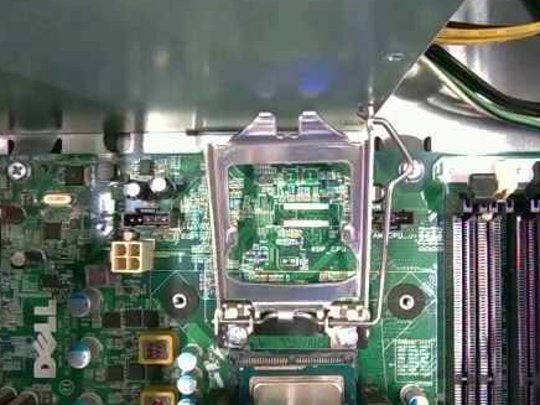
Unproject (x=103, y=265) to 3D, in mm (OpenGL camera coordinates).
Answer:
(-56, -21, -165)

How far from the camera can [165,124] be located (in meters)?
0.162

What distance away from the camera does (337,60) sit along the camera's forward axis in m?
0.101

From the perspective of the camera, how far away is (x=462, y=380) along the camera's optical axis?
15.8 centimetres

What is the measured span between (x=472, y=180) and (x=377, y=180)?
0.032 meters

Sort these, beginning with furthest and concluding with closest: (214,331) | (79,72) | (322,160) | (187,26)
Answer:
1. (214,331)
2. (322,160)
3. (79,72)
4. (187,26)

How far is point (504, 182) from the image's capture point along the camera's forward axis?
144 millimetres

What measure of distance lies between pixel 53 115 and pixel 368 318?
118mm

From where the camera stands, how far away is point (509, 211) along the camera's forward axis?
5.86 inches

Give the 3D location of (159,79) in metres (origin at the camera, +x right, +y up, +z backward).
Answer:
(-0.026, 0.029, -0.115)

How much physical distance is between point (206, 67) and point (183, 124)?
58 mm

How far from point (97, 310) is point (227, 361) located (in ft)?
0.156

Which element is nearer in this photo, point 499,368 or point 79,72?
point 79,72

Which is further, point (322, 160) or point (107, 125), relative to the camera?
point (107, 125)

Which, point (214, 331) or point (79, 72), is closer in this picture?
point (79, 72)

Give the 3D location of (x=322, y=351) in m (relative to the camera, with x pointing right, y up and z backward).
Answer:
(0.017, -0.048, -0.158)

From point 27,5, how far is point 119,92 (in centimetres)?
4.8

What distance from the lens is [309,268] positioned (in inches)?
6.46

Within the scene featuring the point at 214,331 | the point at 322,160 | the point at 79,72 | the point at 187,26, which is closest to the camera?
the point at 187,26

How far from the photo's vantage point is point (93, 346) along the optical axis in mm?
165

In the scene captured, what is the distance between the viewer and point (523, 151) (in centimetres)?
17.0

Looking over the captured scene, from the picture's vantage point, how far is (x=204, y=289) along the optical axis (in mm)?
165

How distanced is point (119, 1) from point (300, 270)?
0.359 ft
